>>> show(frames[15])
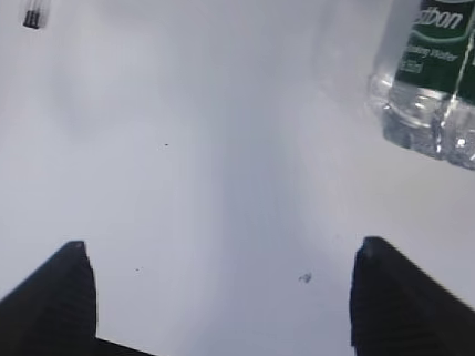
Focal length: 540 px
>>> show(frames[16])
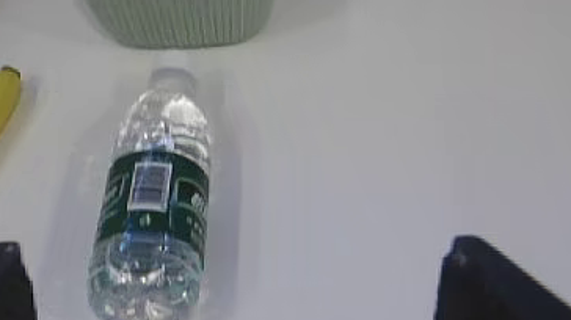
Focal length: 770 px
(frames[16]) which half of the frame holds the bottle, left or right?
left

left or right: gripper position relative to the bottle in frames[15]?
left

